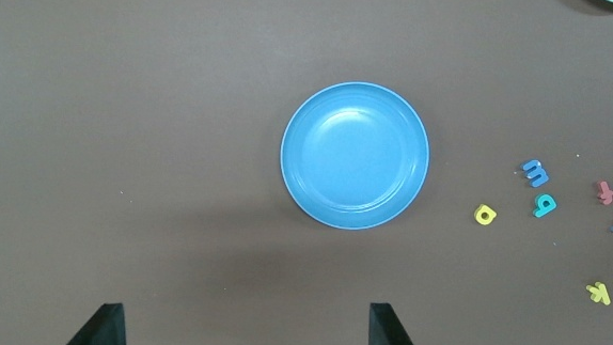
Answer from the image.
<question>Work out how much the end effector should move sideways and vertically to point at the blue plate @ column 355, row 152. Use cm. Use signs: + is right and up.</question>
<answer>[11.9, 3.2]</answer>
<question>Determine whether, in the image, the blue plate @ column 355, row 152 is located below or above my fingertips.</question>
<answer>above</answer>
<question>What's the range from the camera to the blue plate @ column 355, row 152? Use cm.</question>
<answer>56.6</answer>
